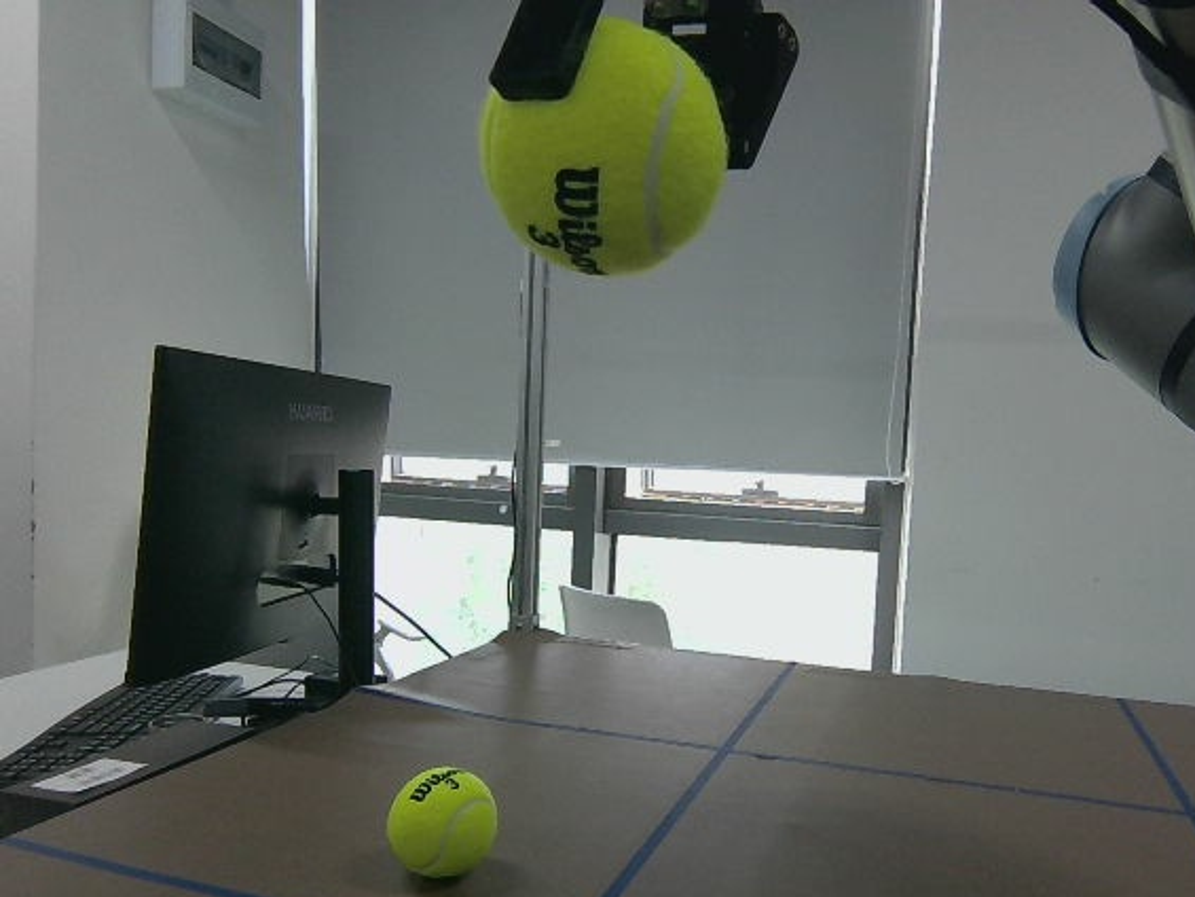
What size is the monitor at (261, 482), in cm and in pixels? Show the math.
Physical size ≈ 31.9 cm
Endpoints: (250, 658), (270, 364)
Size in the image = sqrt((270 - 250)^2 + (658 - 364)^2) = 295 px
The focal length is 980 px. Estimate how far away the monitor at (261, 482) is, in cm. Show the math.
Depth = focal length * physical size / size in the image = 980 * 31.9 / 295 = 106.0 cm
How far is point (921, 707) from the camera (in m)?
1.100
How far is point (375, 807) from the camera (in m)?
0.736
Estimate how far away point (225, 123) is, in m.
2.524
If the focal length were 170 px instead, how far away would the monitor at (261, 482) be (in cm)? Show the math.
Depth = focal length * physical size / size in the image = 170 * 31.9 / 295 = 18.4 cm
